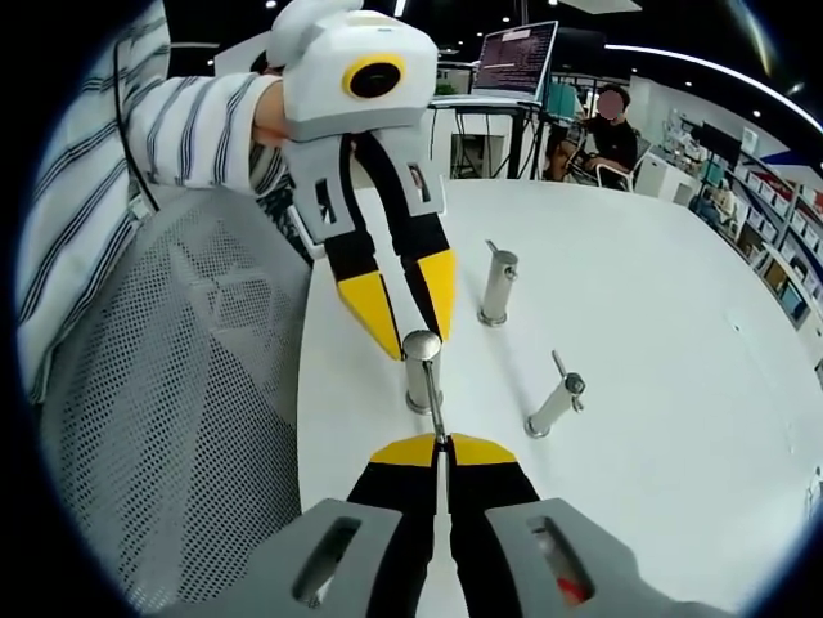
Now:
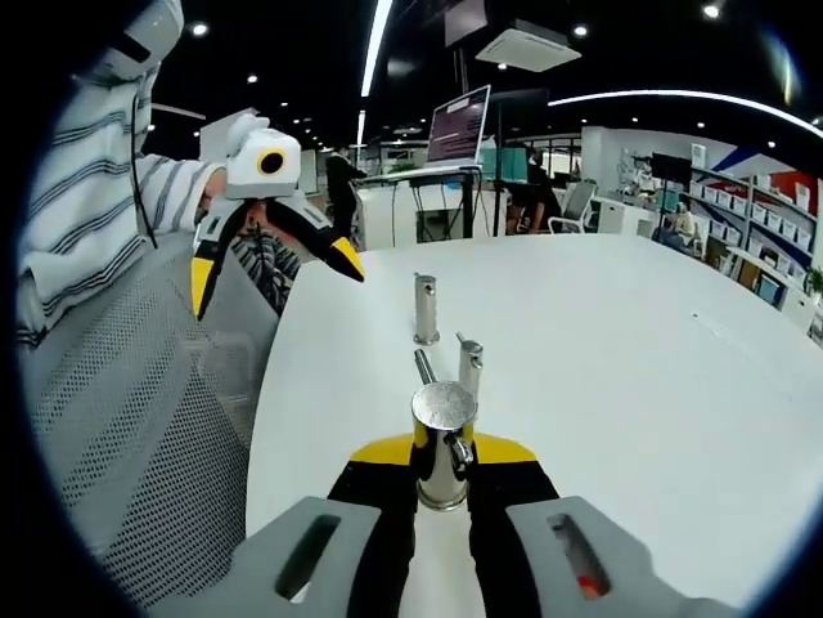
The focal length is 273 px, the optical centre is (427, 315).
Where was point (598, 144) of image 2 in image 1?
[646, 96]
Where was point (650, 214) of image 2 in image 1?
[691, 180]
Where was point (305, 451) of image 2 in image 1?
hidden
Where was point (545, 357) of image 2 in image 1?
[612, 359]
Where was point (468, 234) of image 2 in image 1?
[514, 174]
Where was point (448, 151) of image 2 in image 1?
[500, 81]
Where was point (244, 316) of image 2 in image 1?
[270, 274]
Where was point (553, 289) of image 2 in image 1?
[616, 265]
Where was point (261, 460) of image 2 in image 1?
[313, 476]
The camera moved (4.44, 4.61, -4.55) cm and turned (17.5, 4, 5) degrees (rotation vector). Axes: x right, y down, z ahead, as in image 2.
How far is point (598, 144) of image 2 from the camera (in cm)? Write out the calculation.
Match in image 1: (646, 96)
Lens distortion: too large to triangulate
Depth by eye ≈ 412.9 cm
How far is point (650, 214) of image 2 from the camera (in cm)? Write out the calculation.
Match in image 1: (691, 180)
Lens distortion: too large to triangulate
Depth by eye ≈ 263.9 cm
